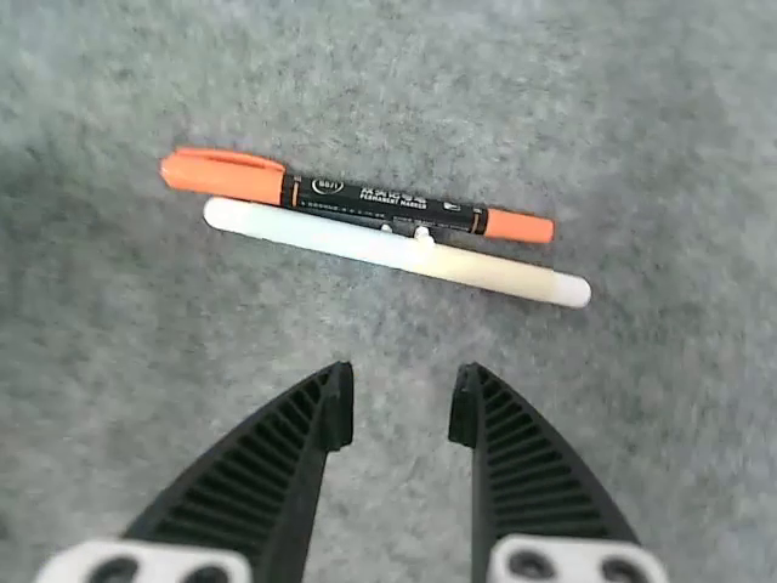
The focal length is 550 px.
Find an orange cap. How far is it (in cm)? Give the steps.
Pixel: (233, 175)
Edges: (162, 163), (280, 183)
Apparent span = sqrt((280 - 162)^2 + (183 - 163)^2) = 120 px
Real span: about 4.2 cm
Depth = focal length * real span / apparent span = 550 * 4.2 / 120 = 19.2 cm
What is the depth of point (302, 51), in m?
0.207
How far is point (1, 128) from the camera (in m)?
0.196
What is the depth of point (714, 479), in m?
0.219
